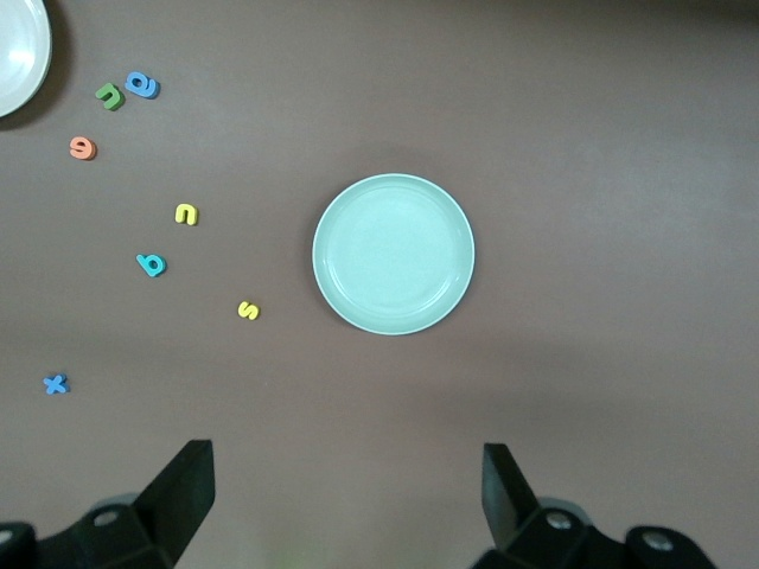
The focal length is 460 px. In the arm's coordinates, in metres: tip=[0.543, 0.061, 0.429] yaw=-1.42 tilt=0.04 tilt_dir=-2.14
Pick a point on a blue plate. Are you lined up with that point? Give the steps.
Blue plate: at (394, 242)
Going straight down, the gripper lands at: (361, 287)
Error right in the picture ~ 0.042 m
Error up in the picture ~ 0.056 m
Picture right, in the arm's axes = (cos(yaw), sin(yaw)) = (cos(-1.42), sin(-1.42)) = (0.150, -0.989)
Picture up, in the arm's axes = (-sin(yaw), cos(yaw)) = (0.989, 0.150)
Move = error right * picture right + error up * picture up = 0.042 * (0.150, -0.989) + 0.056 * (0.989, 0.150) = (0.062, -0.033) m
New position = tip + move = (0.543, 0.061) + (0.062, -0.033) = (0.605, 0.028) m
Distance to move = sqrt(0.062**2 + (-0.033)**2) = 0.070 m
Lined up (within 0.02 m)? 0.070 >= 0.02, so no
